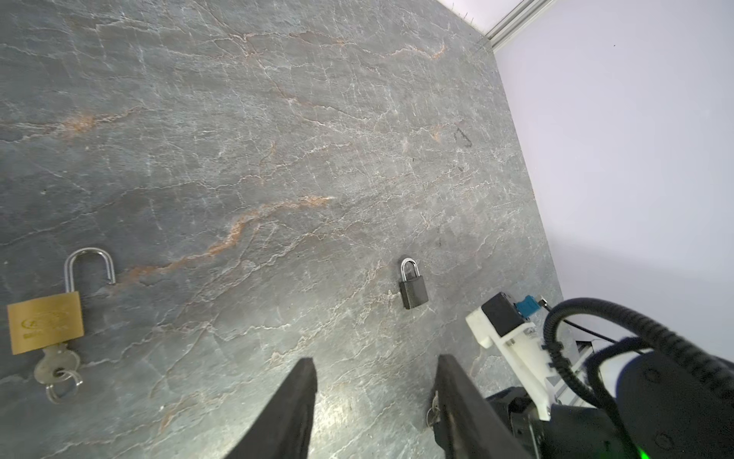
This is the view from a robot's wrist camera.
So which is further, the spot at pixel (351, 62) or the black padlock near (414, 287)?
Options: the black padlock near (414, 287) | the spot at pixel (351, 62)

the spot at pixel (351, 62)

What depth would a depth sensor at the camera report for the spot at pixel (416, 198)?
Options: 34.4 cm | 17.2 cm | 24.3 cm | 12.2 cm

34.4 cm

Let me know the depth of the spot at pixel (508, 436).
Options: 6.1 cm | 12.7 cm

6.1 cm

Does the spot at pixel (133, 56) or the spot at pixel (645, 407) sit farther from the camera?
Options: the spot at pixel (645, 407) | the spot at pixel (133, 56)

the spot at pixel (133, 56)

